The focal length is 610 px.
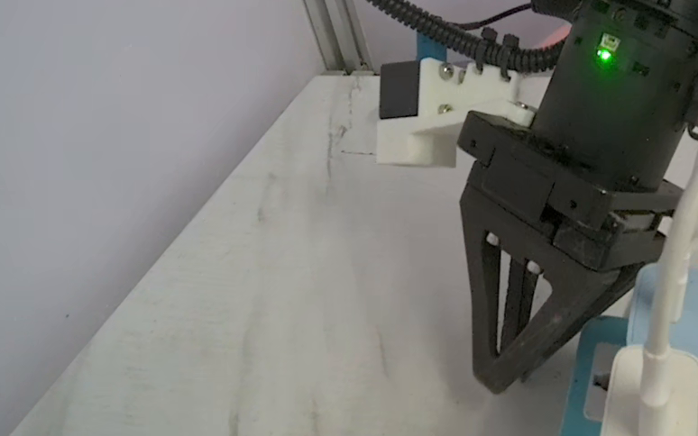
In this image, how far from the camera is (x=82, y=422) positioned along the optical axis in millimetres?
356

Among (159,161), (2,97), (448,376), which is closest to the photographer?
(448,376)

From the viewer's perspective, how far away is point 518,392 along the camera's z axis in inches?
10.90

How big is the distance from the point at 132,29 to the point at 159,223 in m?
0.114

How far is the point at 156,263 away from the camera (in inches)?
17.25

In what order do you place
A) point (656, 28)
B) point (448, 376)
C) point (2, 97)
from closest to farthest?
point (656, 28) < point (448, 376) < point (2, 97)

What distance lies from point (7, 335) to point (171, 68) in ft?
0.578

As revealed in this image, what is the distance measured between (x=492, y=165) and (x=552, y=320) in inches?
2.45

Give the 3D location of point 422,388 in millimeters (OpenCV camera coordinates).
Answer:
(37, 77, 299)

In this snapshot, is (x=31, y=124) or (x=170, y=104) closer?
(x=31, y=124)

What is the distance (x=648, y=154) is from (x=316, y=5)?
1.432 ft

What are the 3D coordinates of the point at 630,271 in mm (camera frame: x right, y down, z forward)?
(106, 20, 214)

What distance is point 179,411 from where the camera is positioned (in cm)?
34.0

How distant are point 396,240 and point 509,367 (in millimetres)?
144

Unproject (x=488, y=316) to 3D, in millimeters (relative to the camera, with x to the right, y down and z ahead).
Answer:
(59, 39, 254)

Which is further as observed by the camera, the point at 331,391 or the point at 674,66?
the point at 331,391

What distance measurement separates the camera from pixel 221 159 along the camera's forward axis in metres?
0.496

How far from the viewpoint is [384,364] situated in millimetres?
317

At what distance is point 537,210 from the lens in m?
0.219

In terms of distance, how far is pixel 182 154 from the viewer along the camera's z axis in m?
0.464

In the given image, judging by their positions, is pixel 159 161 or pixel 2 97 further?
pixel 159 161

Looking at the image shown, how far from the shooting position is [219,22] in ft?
1.609

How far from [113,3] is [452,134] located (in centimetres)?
23.2
